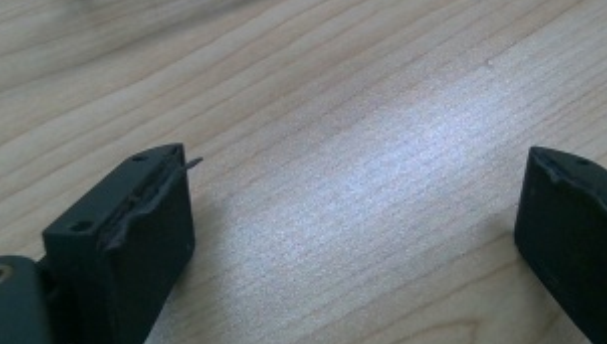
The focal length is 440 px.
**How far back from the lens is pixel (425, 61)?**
about 128 millimeters

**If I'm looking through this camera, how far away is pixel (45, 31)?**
about 136 millimeters

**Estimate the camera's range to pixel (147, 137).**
about 120 millimeters

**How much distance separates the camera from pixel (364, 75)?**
about 126 millimeters

